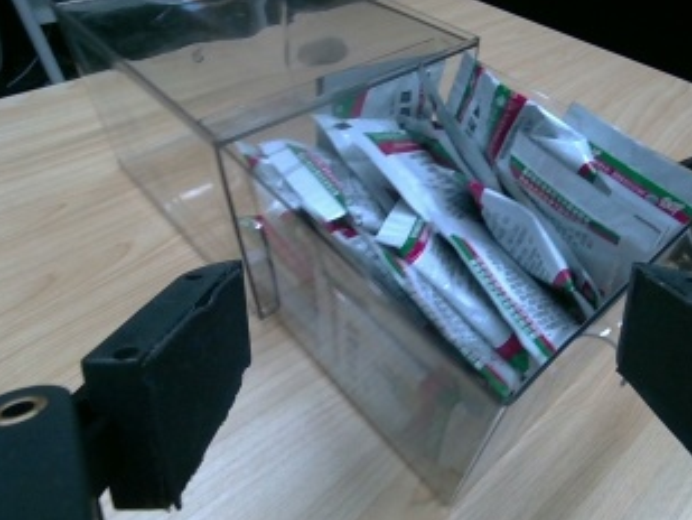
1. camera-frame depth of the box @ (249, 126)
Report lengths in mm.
195
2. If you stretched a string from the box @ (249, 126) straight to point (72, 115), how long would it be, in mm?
291
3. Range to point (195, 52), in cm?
32.3
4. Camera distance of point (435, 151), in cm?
22.9
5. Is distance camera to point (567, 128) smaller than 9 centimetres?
No.
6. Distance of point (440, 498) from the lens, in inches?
7.8
